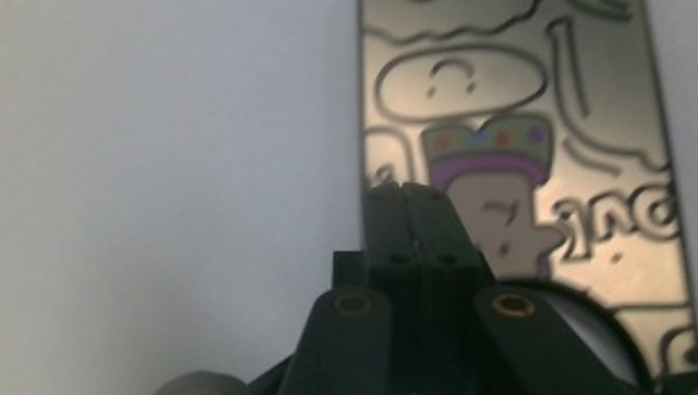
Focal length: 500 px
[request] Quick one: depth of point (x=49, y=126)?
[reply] 174mm
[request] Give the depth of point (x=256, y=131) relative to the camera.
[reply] 157mm
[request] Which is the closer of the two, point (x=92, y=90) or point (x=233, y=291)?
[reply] Point (x=233, y=291)
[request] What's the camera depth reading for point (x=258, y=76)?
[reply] 161mm
